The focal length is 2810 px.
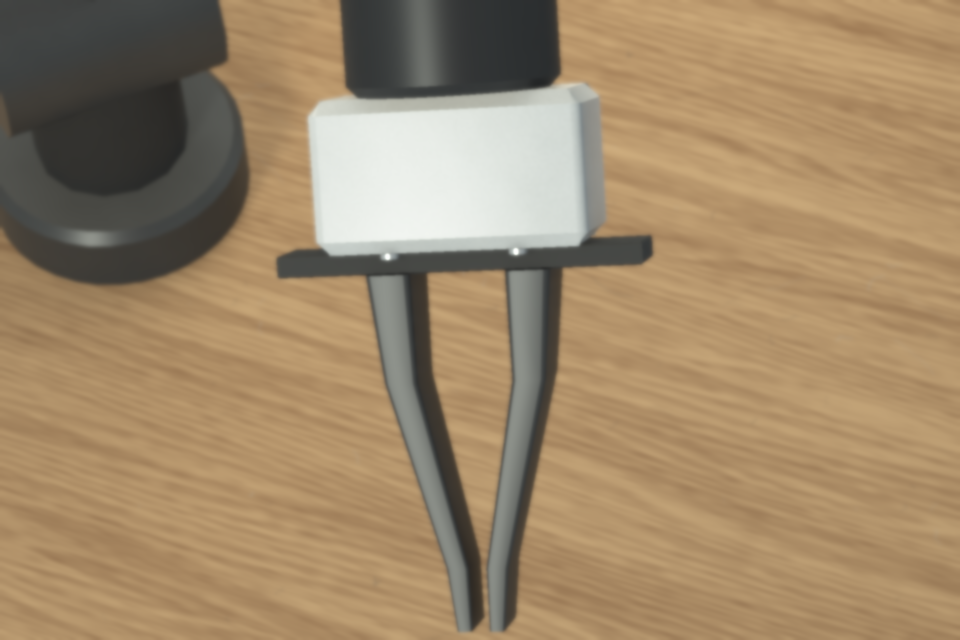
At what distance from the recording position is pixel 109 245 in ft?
3.748

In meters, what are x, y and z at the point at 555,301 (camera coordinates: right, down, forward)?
(0.020, -0.005, 0.735)

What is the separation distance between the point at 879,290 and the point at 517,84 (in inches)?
18.62

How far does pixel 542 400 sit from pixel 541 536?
0.365 metres

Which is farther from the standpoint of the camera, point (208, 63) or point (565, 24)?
point (565, 24)

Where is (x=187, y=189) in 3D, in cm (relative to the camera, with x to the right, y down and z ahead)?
(-12.0, -5.4, 115.3)

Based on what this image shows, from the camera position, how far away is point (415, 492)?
1.104 m

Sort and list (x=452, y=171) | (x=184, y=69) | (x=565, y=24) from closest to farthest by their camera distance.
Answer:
(x=452, y=171) < (x=184, y=69) < (x=565, y=24)

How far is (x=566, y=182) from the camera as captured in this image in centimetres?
71.3

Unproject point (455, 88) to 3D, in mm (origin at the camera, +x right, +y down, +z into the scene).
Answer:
(-6, -58, 705)

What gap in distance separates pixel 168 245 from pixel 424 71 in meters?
0.463

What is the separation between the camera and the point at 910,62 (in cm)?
122.8

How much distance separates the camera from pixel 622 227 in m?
1.179

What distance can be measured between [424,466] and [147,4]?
38.6cm

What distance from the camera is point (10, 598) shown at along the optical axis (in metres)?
1.082

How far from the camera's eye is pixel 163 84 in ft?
3.657

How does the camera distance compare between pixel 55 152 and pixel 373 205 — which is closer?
pixel 373 205

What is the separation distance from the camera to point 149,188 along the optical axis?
115.4 cm

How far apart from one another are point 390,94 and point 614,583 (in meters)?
0.405

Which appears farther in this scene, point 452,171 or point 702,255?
point 702,255

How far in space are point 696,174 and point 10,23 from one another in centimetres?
30.6

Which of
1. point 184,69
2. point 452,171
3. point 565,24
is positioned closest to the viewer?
point 452,171

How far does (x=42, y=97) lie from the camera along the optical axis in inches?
42.30
